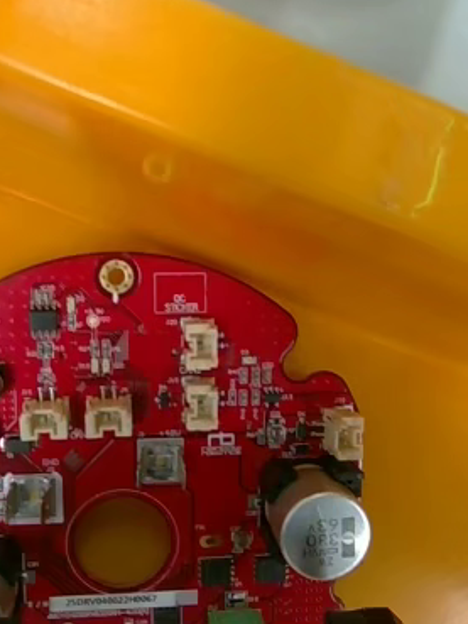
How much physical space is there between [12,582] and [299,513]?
52 mm

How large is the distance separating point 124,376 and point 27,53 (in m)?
0.062

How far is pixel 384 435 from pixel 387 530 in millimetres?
20

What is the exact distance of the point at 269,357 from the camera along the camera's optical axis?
0.405 feet

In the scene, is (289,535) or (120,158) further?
(289,535)

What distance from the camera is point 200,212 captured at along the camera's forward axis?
10.0 cm

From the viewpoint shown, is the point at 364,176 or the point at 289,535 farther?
the point at 289,535

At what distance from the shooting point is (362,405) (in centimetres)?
14.0

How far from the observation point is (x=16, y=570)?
0.117 meters

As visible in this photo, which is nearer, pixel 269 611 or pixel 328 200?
pixel 328 200

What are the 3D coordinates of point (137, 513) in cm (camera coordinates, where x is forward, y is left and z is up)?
(12.4, 1.8, -3.8)

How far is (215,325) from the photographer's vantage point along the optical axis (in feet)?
0.386

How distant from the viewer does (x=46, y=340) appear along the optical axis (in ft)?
0.383

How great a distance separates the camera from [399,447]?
14.1 centimetres

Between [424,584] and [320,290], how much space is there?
0.068 metres

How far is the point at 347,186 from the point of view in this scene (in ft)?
0.255

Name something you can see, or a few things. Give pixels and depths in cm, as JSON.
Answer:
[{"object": "round red circuit board", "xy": [114, 474], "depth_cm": 12.1}]

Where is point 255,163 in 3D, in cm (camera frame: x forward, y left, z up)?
(7.6, -0.2, 1.7)
